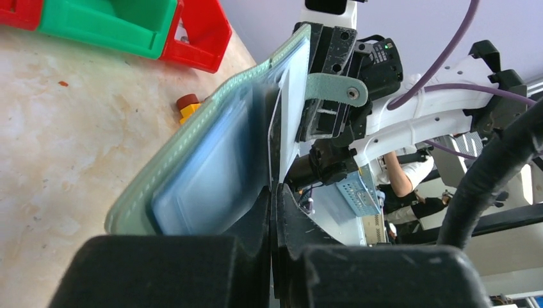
How far away from the viewer does the spot at (222,29) sit (millimetres)?
Estimated at 415 mm.

Distance of the spot at (412,117) relative to the spot at (216,81) (millimetres)?
Estimated: 324 mm.

Which is the far one, the spot at (196,147) or the spot at (412,117)?
The spot at (412,117), I'd say.

Which one is closer up, the spot at (216,81) or the spot at (264,203)?
It looks like the spot at (264,203) is nearer.

